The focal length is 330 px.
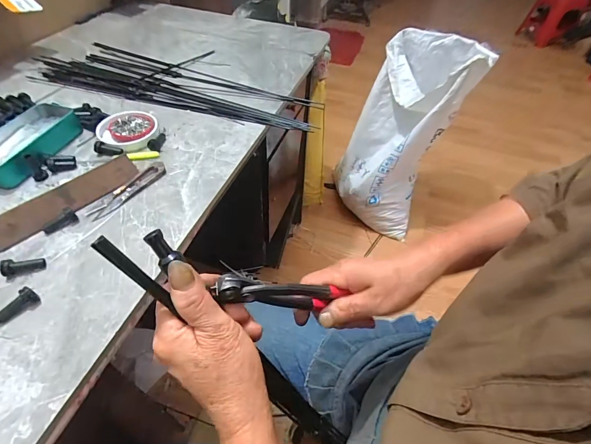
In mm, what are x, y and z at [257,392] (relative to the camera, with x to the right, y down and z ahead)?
(-27, 121, 234)

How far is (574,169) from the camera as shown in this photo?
0.324m

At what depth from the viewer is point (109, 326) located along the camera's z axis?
33.0 cm

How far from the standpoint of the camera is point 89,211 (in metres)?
0.425

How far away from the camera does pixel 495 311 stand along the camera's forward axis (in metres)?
0.244

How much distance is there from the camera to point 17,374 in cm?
29.9

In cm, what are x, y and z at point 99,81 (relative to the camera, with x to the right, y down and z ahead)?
(-37.9, -27.1, 63.9)

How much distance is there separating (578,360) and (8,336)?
17.91 inches

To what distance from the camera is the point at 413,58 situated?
114.8 cm

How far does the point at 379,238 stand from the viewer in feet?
4.693

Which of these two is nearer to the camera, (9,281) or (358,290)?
(358,290)

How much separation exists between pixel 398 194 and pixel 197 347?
1251mm

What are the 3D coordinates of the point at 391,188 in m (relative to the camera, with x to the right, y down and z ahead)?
(0.384, -0.134, 1.319)

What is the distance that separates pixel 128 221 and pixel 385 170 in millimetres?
972

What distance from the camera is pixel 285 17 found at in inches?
42.36

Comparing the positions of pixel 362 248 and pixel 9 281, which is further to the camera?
pixel 362 248

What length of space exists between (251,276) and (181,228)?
2.628 ft

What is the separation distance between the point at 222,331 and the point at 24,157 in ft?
1.324

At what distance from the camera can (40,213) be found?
1.332 ft

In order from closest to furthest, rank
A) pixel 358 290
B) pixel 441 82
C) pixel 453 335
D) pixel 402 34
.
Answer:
pixel 453 335 < pixel 358 290 < pixel 402 34 < pixel 441 82

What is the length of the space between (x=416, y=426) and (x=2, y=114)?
724mm

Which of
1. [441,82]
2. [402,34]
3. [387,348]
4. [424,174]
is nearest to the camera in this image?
[387,348]

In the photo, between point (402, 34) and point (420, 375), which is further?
point (402, 34)
